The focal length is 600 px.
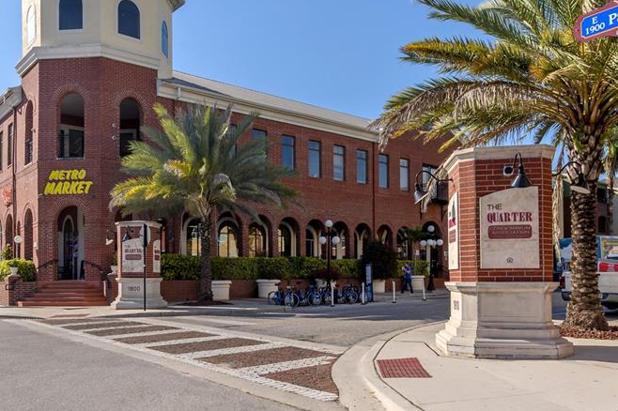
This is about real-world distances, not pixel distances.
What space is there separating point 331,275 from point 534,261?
2064 cm

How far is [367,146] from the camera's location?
40084 millimetres

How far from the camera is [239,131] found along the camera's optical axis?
24913 mm

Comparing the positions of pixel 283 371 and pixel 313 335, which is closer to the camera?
pixel 283 371

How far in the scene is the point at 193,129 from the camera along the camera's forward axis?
2408 cm

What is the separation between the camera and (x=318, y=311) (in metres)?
21.6

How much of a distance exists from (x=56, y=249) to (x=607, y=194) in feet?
146

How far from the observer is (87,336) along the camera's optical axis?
13.2m

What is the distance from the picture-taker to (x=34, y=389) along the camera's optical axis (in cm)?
719

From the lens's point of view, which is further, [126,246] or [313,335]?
[126,246]

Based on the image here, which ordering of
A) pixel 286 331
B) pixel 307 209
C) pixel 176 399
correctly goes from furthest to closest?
pixel 307 209 → pixel 286 331 → pixel 176 399

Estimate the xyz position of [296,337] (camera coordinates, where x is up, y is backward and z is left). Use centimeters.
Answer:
(-280, -1274, 28)

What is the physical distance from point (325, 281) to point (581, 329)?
18.3 m

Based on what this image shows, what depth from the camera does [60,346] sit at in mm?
11347

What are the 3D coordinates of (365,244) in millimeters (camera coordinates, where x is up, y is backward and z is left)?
(-2252, -35024, -3203)

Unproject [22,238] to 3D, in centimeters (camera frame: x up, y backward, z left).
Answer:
(-155, -2725, 1352)

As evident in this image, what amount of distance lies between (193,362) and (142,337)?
12.7ft

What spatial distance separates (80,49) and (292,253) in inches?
634

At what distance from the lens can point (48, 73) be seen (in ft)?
88.4

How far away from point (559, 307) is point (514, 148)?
16000 millimetres

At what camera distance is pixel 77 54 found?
26859 mm

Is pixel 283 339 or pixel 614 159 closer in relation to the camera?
pixel 283 339

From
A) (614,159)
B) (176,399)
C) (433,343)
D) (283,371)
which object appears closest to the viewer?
(176,399)
